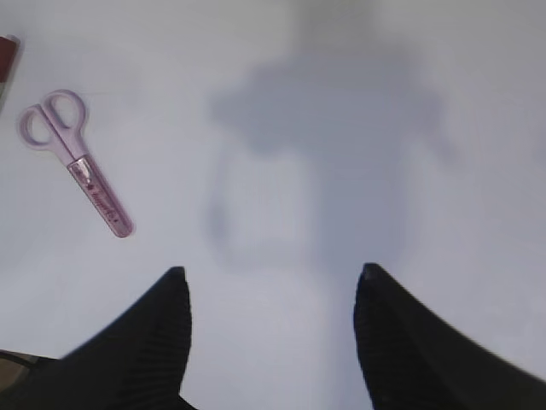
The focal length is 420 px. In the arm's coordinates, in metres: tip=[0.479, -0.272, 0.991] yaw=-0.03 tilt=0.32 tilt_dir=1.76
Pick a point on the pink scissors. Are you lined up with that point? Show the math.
Pink scissors: pixel (65, 143)
Going straight down, the gripper lands at: (284, 193)
Error right in the picture ≈ -0.168 m
Error up in the picture ≈ 0.038 m
Picture right, in the arm's axes = (cos(yaw), sin(yaw)) = (cos(-0.03), sin(-0.03)) = (1.000, -0.030)
Picture up, in the arm's axes = (-sin(yaw), cos(yaw)) = (0.030, 1.000)
Move = error right × picture right + error up × picture up = -0.168 × (1.000, -0.030) + 0.038 × (0.030, 1.000) = (-0.167, 0.043) m
Target = tip + move = (0.479, -0.272) + (-0.167, 0.043) = (0.312, -0.229) m
Length of the move = √((-0.167)² + 0.043²) = 0.172 m
Lined up (within 0.02 m)? 0.172 ≥ 0.02, so no
